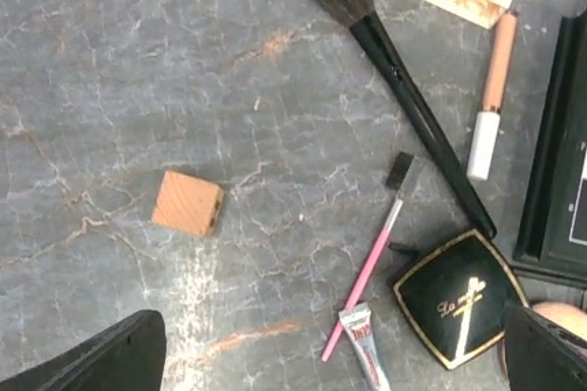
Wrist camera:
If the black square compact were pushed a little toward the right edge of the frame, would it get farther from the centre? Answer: Yes
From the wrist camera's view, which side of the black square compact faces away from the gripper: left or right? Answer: Right
